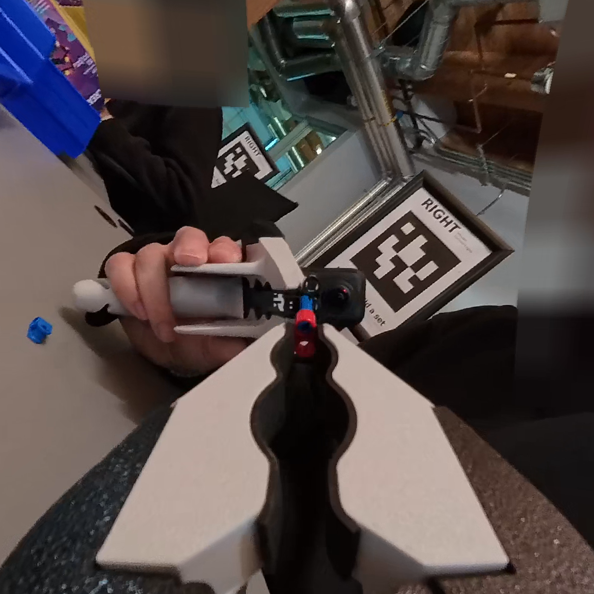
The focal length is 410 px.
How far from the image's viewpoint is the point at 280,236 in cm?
23.4

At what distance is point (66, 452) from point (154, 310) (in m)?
0.095

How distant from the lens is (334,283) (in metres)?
0.322

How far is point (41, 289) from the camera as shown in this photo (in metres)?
0.263

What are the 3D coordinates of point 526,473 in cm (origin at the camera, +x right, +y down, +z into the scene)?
(16.1, 12.5, 26.7)

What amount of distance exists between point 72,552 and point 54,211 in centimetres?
40.9

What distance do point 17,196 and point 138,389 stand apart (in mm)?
200

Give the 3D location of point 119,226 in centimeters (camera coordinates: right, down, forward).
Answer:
(-23.8, -8.5, 59.2)

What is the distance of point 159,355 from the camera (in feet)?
0.952

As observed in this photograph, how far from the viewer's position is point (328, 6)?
11.406ft

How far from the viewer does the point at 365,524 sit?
0.063m

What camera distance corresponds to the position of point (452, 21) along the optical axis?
9.670 ft

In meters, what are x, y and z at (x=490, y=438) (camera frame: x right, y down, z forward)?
(0.151, 0.112, 0.301)

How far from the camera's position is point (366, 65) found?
3626 millimetres

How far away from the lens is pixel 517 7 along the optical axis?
3228 millimetres
